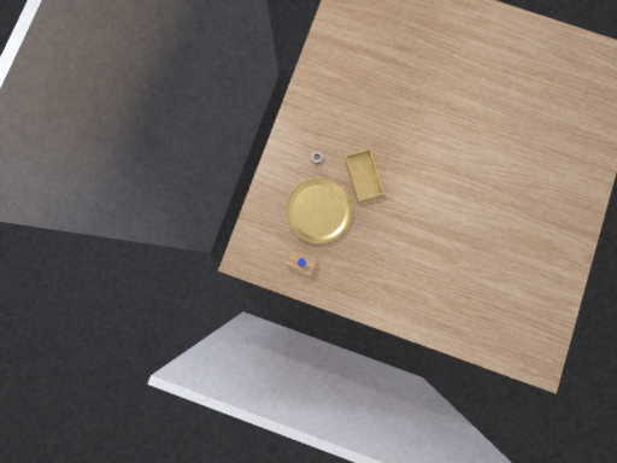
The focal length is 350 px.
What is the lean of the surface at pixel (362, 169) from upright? 90°.
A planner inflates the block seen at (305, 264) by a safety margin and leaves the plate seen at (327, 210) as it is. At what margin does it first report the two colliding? 3.7 centimeters.
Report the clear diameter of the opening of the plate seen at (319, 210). 19.0 centimeters.
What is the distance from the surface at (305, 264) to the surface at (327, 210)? 17.2 centimeters.
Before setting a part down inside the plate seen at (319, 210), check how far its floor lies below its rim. 1.3 centimeters.
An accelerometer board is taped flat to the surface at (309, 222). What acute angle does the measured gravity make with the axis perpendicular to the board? 0°.
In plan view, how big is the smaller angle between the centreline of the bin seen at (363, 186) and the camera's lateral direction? 74°.
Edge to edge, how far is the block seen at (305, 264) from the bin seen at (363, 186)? 20.6 centimeters.
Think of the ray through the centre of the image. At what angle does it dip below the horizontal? 84°.
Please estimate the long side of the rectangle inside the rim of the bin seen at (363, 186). 13.1 centimeters.
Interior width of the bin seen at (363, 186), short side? 6.9 centimeters.
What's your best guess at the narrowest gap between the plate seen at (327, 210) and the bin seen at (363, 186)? 1.9 centimeters.
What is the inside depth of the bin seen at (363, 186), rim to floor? 2.2 centimeters.
